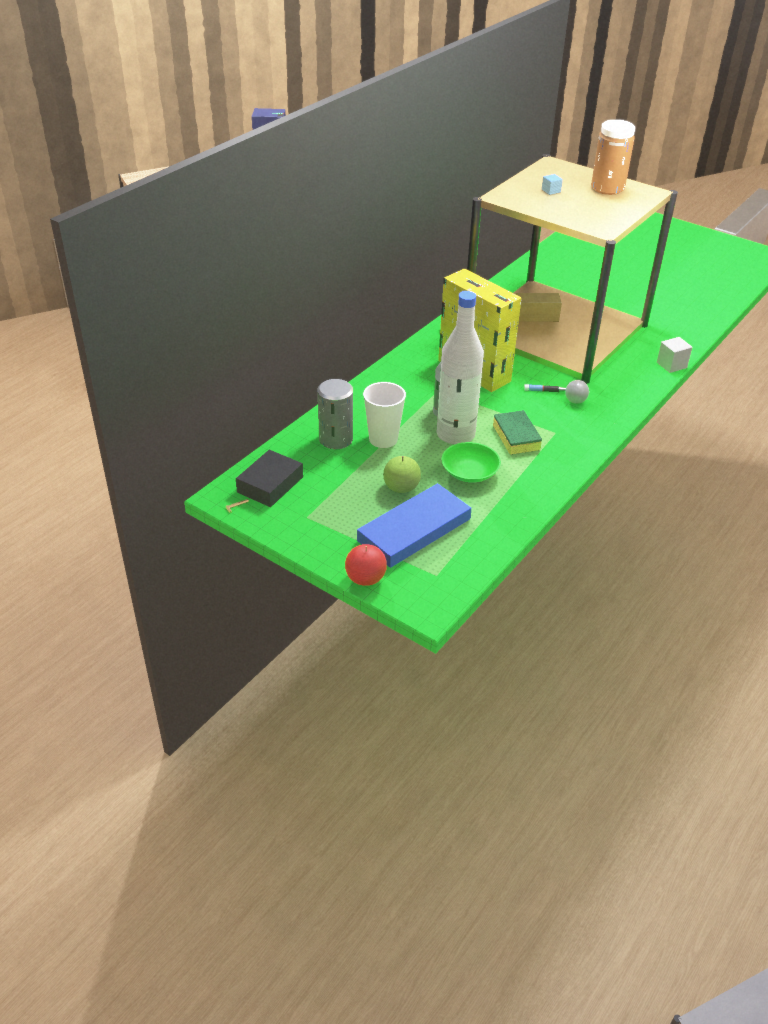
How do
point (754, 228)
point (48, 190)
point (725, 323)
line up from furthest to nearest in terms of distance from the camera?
point (754, 228) > point (48, 190) > point (725, 323)

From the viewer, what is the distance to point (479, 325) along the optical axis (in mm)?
1999

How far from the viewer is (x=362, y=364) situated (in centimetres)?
246.3

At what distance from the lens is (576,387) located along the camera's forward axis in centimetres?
200.7

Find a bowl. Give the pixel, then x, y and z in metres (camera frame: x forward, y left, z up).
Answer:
[471, 461], at (1.886, -0.164, 0.095)

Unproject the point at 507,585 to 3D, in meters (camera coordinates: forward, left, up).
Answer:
(2.947, -0.363, -0.216)

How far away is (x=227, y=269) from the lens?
1.912m

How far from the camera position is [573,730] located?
2566 millimetres

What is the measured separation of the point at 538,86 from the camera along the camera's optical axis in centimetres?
260.9

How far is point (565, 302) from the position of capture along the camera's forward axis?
91.07 inches

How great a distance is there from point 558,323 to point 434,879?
1.278 metres

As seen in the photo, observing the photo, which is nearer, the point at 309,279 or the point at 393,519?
the point at 393,519

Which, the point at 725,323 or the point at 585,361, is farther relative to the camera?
the point at 725,323

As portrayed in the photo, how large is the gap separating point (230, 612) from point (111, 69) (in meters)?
2.245

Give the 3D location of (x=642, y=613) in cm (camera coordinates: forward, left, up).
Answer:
(287.5, -74.1, -29.1)

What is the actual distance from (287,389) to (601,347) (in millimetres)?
695

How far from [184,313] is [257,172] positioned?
0.972 ft

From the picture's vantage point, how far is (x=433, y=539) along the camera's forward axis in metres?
1.721

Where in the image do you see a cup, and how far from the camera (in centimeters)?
[384, 412], 185.0 centimeters
